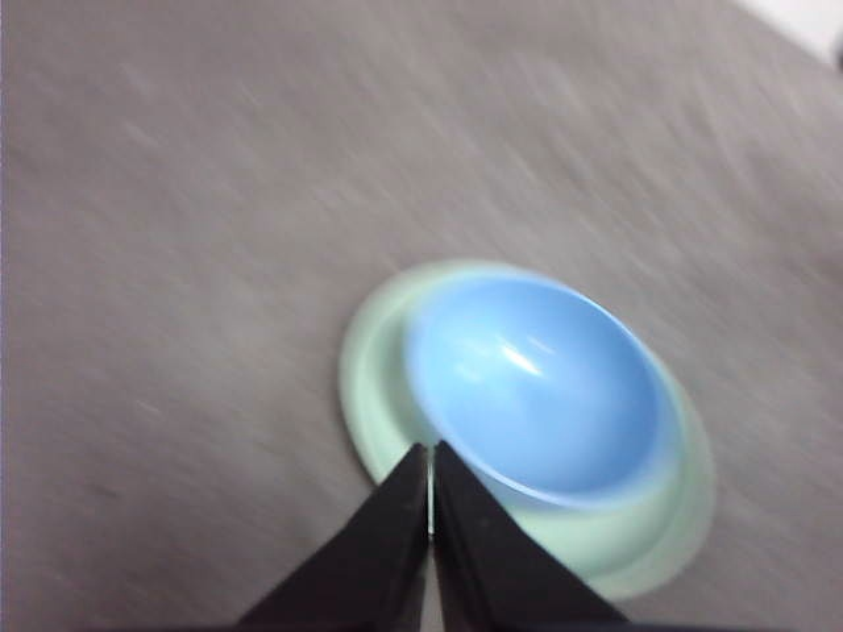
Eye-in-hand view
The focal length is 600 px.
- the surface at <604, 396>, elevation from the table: 2.7 cm
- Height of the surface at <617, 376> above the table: 3.9 cm
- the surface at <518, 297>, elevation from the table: 5.2 cm
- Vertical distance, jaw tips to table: 17.7 cm
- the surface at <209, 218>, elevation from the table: 0.0 cm
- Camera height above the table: 28.6 cm
